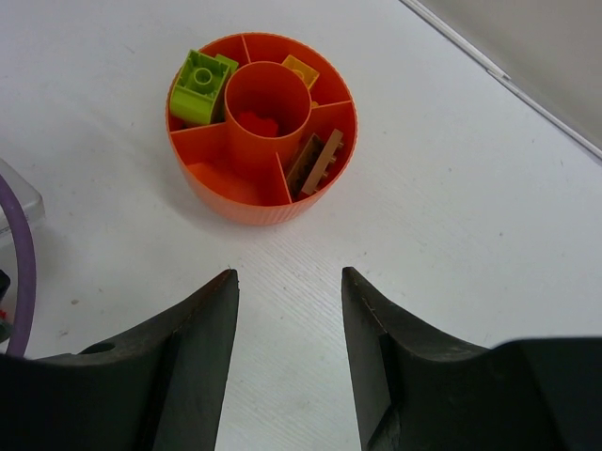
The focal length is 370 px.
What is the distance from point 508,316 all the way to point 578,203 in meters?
0.18

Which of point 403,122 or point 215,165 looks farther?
point 403,122

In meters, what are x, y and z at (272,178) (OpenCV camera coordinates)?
(-0.025, -0.040, 0.302)

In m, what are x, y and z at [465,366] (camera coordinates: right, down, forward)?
(0.019, 0.016, 0.043)

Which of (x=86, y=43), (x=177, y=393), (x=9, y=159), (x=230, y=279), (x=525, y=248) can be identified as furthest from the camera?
(x=525, y=248)

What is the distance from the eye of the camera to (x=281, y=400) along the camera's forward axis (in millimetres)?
338

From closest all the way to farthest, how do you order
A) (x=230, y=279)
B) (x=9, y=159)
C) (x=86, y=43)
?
1. (x=230, y=279)
2. (x=9, y=159)
3. (x=86, y=43)

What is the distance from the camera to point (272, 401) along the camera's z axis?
0.34 metres

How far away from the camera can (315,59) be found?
0.31 meters

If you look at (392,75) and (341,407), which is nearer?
(341,407)

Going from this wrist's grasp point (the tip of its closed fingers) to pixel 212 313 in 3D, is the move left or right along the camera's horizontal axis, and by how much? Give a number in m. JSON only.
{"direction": "left", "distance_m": 0.020}

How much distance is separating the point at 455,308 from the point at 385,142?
195 mm

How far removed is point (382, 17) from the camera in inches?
17.63

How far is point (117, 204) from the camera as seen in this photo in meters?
0.34

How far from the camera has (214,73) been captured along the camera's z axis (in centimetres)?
28.2

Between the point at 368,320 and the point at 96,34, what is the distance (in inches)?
16.60

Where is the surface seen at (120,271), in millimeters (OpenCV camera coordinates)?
(-164, 39, 333)

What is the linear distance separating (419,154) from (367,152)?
6.2 cm

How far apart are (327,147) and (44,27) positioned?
0.31m

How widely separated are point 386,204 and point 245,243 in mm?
155

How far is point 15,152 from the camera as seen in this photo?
0.34 m

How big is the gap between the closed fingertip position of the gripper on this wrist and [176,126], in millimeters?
191

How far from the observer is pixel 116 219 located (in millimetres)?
341

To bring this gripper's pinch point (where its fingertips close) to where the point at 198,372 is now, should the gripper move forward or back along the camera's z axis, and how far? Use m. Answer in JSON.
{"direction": "back", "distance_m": 0.057}

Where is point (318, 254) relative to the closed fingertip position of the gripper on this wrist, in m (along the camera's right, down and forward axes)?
(0.021, 0.007, 0.223)

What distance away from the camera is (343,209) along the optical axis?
1.270 ft

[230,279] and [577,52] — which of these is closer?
[230,279]
